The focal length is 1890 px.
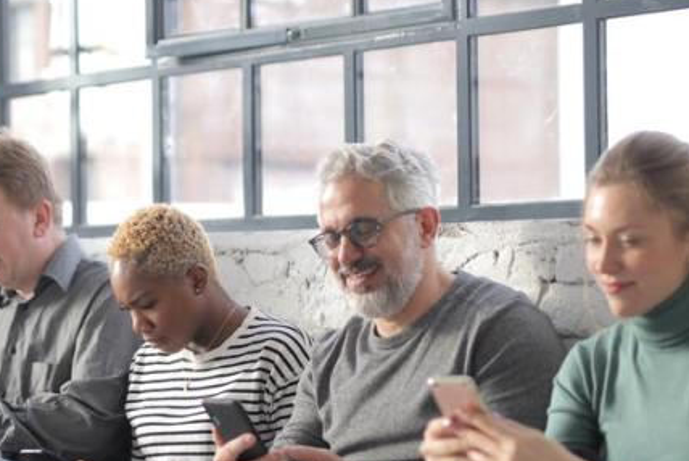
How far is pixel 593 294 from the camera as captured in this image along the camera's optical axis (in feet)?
12.3

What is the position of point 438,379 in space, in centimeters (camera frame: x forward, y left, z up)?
(285, -14, -22)

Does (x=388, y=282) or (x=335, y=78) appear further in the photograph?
(x=335, y=78)

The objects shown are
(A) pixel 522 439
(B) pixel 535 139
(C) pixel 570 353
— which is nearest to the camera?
(A) pixel 522 439

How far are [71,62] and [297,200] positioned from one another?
1.07 m

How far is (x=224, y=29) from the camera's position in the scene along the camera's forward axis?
16.8ft

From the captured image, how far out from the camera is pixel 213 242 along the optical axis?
15.2 feet

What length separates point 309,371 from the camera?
3.72m

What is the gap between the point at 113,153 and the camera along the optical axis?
553 cm

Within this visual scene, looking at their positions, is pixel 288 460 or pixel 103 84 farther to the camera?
pixel 103 84

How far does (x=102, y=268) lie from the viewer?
176 inches

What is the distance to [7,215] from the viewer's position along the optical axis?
438 centimetres

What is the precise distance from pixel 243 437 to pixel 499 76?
143cm

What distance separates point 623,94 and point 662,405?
1.19 metres

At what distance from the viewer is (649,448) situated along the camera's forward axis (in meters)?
3.16

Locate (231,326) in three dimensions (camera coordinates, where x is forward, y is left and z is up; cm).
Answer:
(397, 24, -20)

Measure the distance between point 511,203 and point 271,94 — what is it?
883 millimetres

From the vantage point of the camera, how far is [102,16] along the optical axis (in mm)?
5560

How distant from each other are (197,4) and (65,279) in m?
1.12

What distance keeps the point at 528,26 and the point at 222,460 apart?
1.47 metres

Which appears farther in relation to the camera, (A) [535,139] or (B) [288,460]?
(A) [535,139]

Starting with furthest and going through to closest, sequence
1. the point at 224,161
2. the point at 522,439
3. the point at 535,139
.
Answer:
the point at 224,161
the point at 535,139
the point at 522,439

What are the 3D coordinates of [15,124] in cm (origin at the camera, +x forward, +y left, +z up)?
(586, 103, 33)
